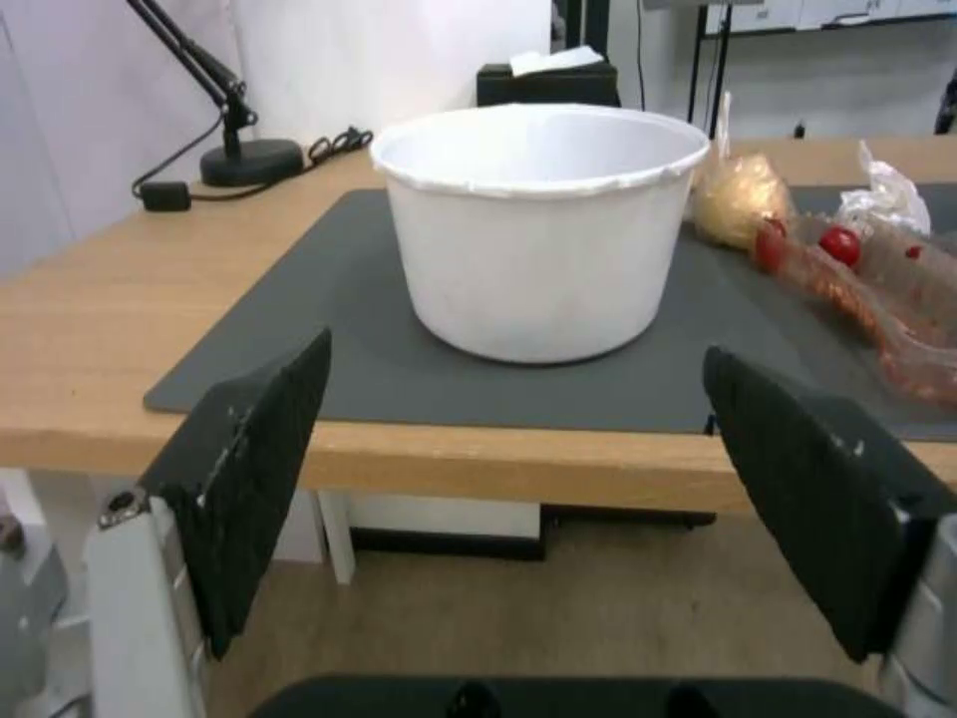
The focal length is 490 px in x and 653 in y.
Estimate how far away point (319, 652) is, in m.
1.120
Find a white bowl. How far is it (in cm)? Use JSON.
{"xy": [536, 212], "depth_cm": 26.5}
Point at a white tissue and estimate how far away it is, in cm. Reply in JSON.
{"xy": [892, 197], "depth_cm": 45.3}
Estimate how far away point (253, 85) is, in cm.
86.2
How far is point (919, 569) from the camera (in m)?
0.074
